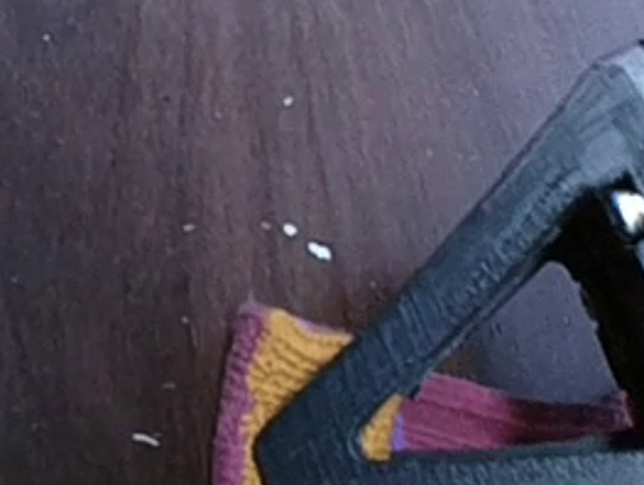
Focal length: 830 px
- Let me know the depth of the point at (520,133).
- In this image, the depth of the point at (520,133) is roughly 21.2 cm.
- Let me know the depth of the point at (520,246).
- In this image, the depth of the point at (520,246) is roughly 11.1 cm.
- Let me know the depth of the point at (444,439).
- In this image, the depth of the point at (444,439) is roughly 14.9 cm.
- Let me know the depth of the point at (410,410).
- In this image, the depth of the point at (410,410) is roughly 14.7 cm.
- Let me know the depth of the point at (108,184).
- In this image, the depth of the point at (108,184) is roughly 13.6 cm.
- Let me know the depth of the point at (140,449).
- In this image, the depth of the point at (140,449) is roughly 12.2 cm.
